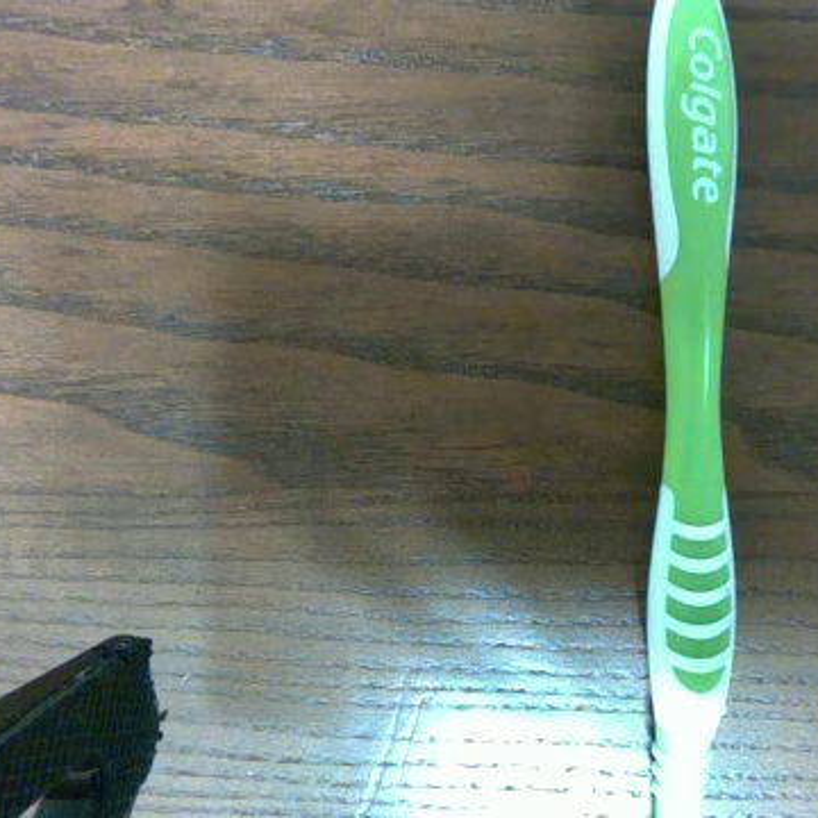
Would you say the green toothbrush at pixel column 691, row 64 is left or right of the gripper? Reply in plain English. Relative to the end effector, the green toothbrush at pixel column 691, row 64 falls on the right.
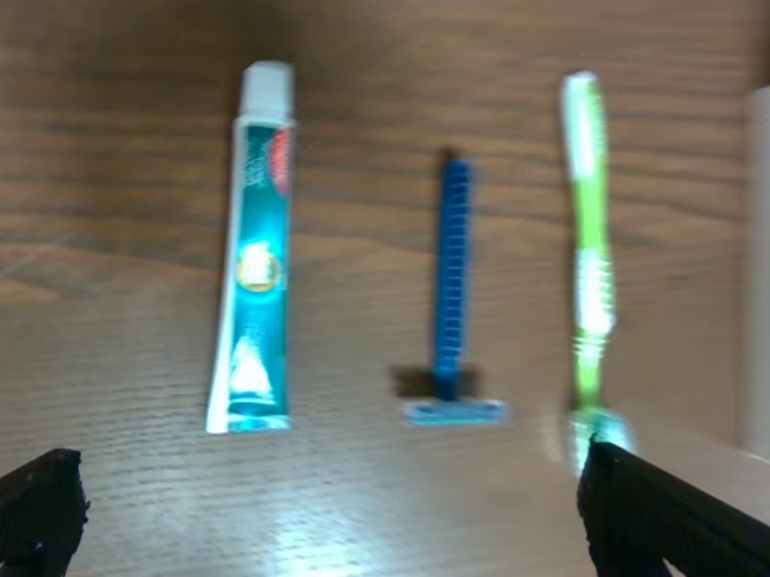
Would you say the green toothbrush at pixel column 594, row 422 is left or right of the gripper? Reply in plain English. Relative to the end effector, the green toothbrush at pixel column 594, row 422 falls on the right.
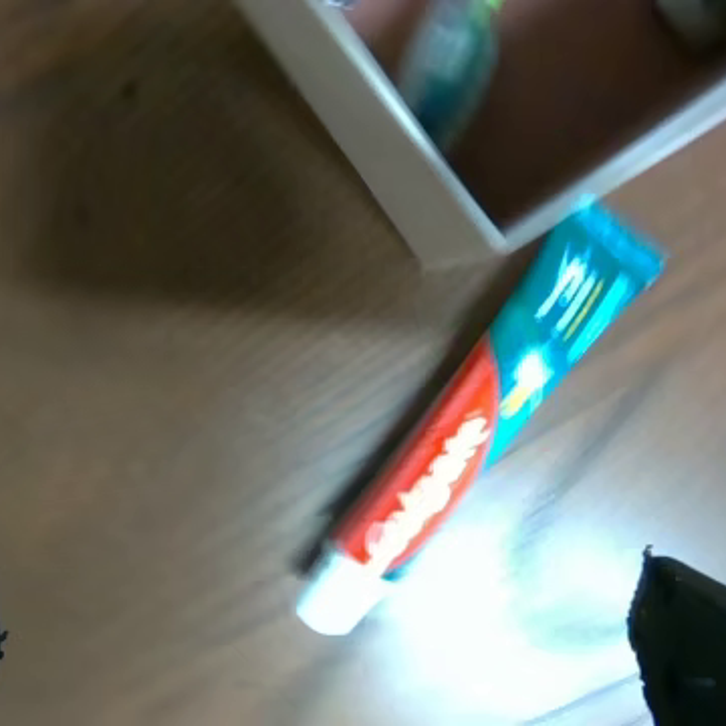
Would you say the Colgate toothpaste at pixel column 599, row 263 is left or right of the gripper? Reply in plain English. Relative to the end effector, the Colgate toothpaste at pixel column 599, row 263 falls on the right.
